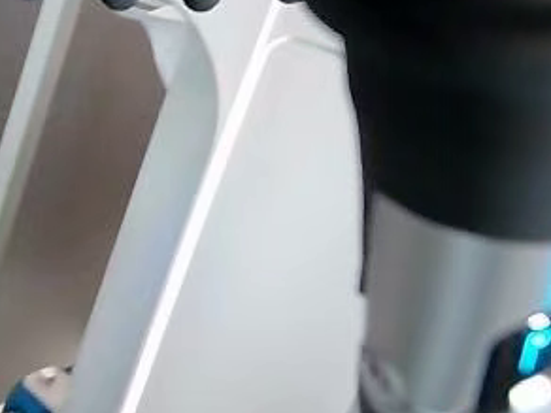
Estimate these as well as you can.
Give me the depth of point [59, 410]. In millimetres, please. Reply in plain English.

Estimated at 440 millimeters.

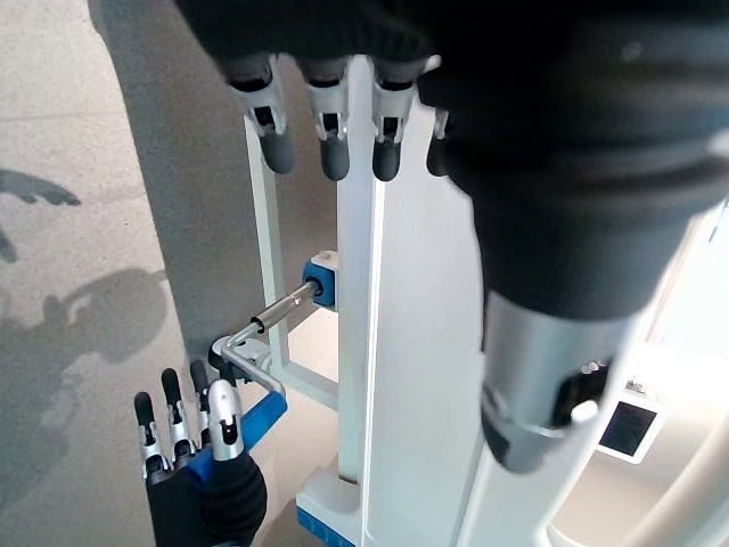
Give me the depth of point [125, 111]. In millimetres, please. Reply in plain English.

Estimated at 550 millimeters.

